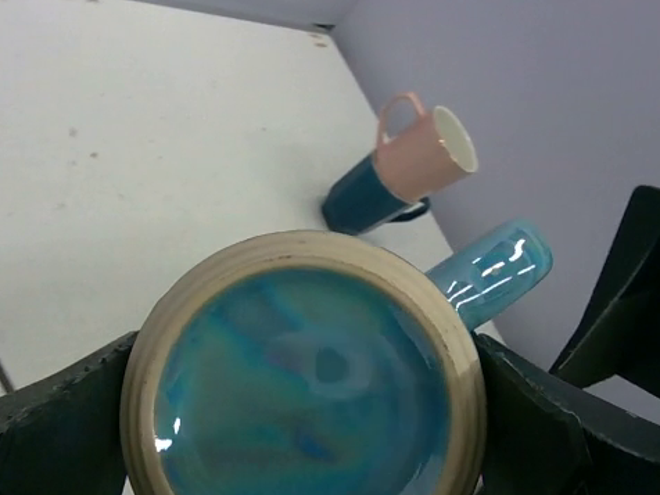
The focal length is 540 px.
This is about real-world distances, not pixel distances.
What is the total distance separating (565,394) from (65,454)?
0.09 metres

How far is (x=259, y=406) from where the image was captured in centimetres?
12.1

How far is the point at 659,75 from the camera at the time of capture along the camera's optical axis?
0.73 meters

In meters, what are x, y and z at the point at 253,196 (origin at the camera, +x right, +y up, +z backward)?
(-0.090, 0.059, -0.634)

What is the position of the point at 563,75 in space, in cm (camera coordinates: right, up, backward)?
(34.4, 25.3, -80.2)

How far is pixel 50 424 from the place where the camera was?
0.296ft

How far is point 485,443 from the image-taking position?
0.11m

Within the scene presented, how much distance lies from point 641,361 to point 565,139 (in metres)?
0.62

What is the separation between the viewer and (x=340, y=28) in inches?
40.11

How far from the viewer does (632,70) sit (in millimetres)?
748

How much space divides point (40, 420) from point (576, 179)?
2.791 ft

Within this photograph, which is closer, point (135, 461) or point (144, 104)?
point (135, 461)

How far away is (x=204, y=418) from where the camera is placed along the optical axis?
12.0 centimetres

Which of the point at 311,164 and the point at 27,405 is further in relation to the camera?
the point at 311,164

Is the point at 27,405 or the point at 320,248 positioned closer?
the point at 27,405

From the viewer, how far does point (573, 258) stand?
2.747 ft

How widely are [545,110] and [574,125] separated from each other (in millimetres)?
50

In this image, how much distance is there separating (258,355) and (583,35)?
2.706 ft

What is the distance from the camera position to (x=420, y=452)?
0.387ft

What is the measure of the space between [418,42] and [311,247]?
0.90m

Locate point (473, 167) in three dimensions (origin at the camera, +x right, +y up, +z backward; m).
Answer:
(0.163, 0.091, -0.618)

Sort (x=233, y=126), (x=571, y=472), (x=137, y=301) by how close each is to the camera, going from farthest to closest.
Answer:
1. (x=233, y=126)
2. (x=137, y=301)
3. (x=571, y=472)

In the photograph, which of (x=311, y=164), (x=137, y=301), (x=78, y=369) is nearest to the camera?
(x=78, y=369)
